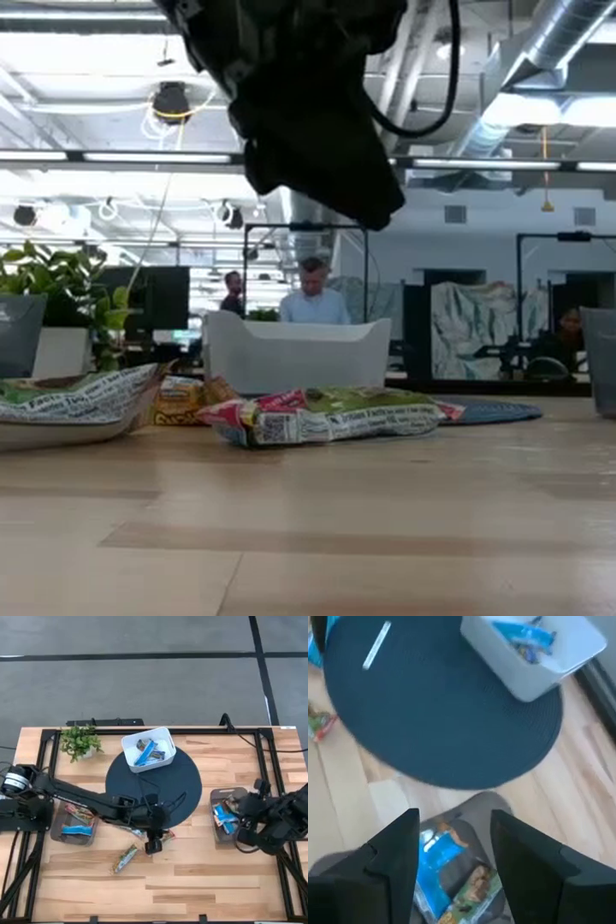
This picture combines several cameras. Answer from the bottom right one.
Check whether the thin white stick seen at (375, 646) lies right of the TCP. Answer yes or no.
no
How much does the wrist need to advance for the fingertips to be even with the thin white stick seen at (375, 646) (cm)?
About 35.9 centimeters along the axis.
